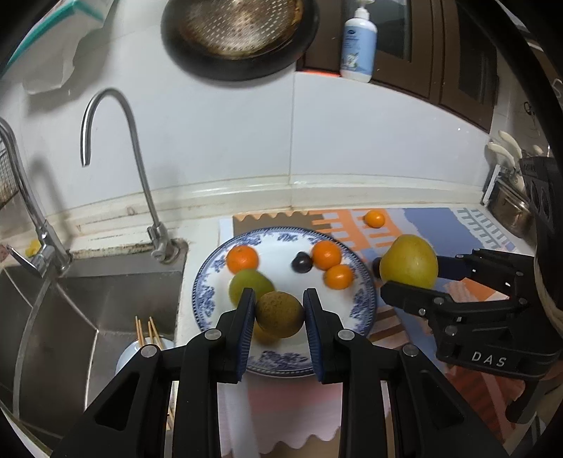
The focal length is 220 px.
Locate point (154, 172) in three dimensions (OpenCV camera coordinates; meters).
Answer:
(-0.214, -0.116, 0.316)

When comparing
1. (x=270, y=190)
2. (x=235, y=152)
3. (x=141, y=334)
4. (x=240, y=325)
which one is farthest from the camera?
(x=270, y=190)

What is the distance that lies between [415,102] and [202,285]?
0.492 meters

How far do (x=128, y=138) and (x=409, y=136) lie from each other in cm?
53.1

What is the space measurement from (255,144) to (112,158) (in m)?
0.257

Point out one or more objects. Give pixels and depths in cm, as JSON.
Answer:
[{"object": "brown fruit", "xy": [280, 314], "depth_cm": 10.6}, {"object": "plate", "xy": [366, 282], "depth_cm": 24.9}]

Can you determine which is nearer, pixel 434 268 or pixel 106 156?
pixel 434 268

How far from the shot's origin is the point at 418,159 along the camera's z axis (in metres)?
0.391

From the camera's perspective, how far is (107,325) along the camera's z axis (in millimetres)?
208

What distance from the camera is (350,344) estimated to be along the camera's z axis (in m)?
0.068

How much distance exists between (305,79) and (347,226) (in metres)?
0.256

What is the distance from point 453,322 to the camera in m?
0.078

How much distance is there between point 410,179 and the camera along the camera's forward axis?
16.66 inches

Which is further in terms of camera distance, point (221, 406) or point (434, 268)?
point (221, 406)

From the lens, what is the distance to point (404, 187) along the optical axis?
416 millimetres

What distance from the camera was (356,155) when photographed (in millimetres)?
369

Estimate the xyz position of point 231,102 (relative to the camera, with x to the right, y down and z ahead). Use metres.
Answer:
(-0.070, -0.206, 0.274)

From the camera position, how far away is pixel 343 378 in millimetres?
61
